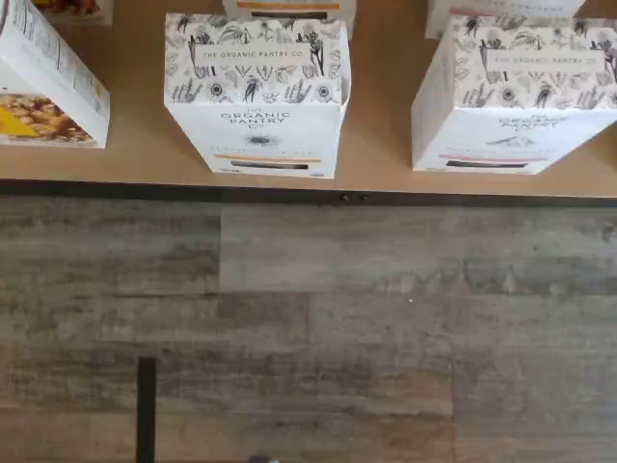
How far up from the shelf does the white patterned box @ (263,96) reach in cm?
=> about 19.2 centimeters
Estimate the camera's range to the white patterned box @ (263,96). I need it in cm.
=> about 38.7 centimeters
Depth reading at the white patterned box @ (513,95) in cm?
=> about 38.9 centimeters
